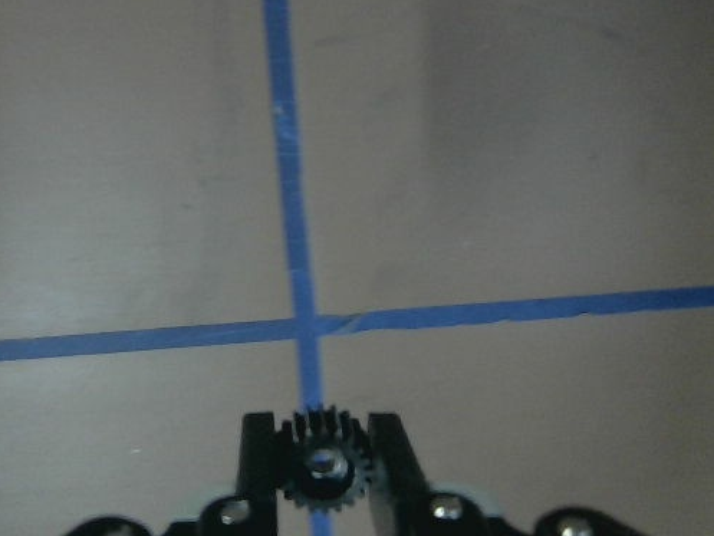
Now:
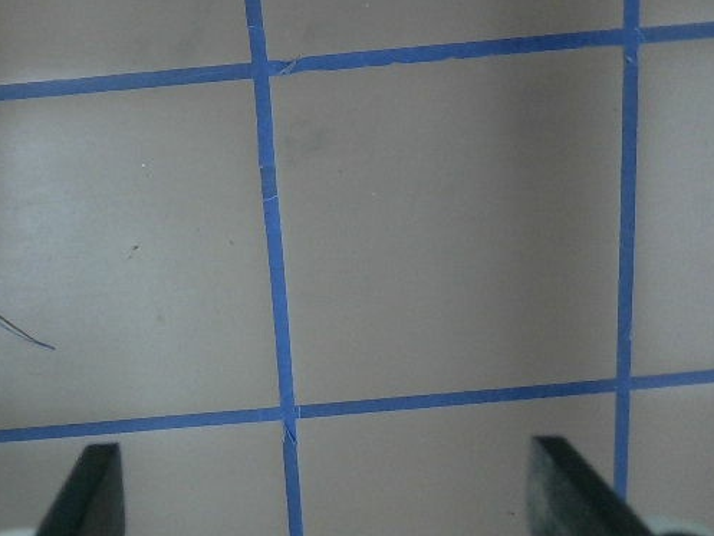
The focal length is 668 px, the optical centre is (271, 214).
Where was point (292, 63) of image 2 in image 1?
[353, 320]
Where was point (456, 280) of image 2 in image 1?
out of view
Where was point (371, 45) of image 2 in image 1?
[470, 295]
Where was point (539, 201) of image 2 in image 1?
[691, 493]
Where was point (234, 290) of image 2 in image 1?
out of view
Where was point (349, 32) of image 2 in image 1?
[439, 278]
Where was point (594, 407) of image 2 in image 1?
out of view
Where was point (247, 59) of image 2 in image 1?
[288, 314]
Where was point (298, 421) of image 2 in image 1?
out of view
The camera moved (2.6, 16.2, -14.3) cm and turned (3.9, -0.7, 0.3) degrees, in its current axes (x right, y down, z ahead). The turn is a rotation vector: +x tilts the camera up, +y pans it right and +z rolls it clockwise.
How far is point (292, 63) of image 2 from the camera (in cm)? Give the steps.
Same point in image 1: (353, 320)
Lens distortion: small
With the camera's turn undone = (353, 320) rotated by (-3.9, 0.7, -0.3) degrees = (363, 367)
Shift in y = 367 - 63 = 304 px
Pixels from centre = 367 - 214 = 153 px
Depth = (focal length · move down - pixels from centre · move ahead) / shift = (668 · 16.2 - 153 · (-14.3)) / 304 = (10821.6 - (-2187.9)) / 304 = 13009.5 / 304 = 42.8 cm
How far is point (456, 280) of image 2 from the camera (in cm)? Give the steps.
Same point in image 1: out of view, so can't triangulate
Estimated depth ≈ 45.9 cm
